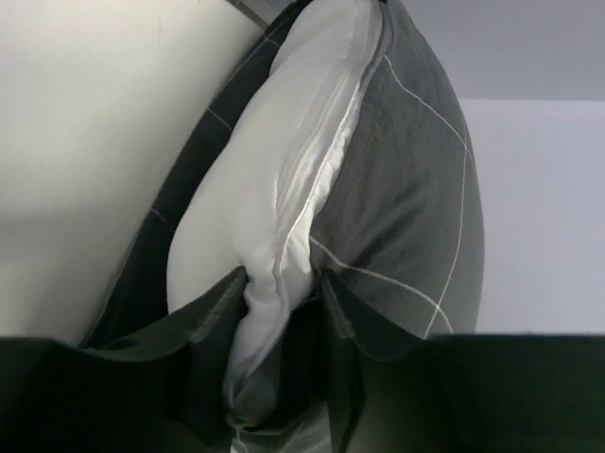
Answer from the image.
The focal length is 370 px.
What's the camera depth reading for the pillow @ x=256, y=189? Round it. Around 13 centimeters
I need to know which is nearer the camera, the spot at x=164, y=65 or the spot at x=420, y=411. The spot at x=420, y=411
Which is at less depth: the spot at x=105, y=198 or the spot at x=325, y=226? The spot at x=325, y=226
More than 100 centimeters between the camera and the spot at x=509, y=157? No
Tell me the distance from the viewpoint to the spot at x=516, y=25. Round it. Around 36 centimeters
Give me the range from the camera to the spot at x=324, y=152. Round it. Around 14 centimeters
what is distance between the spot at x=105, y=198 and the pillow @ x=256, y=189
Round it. Around 10 centimeters
